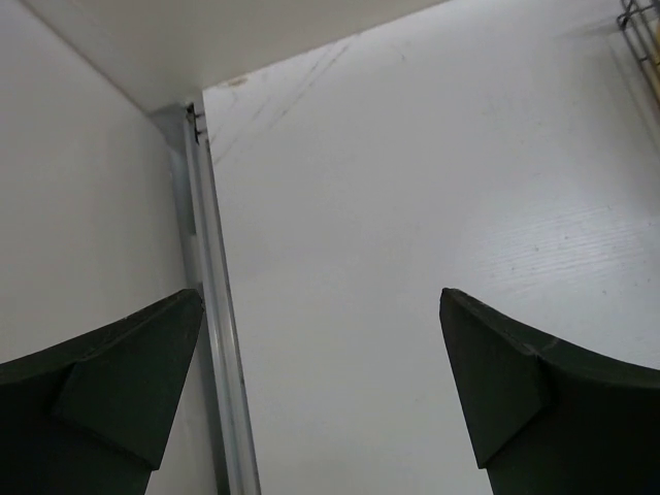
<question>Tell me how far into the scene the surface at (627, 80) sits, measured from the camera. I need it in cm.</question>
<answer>45.7 centimeters</answer>
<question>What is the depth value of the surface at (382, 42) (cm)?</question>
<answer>54.1 centimeters</answer>
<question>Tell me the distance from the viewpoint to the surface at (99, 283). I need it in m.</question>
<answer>0.423 meters</answer>
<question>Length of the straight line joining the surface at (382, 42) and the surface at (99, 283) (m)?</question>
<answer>0.460 meters</answer>
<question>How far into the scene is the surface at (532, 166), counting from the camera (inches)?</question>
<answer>18.1 inches</answer>
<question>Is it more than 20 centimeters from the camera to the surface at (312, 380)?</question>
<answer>yes</answer>
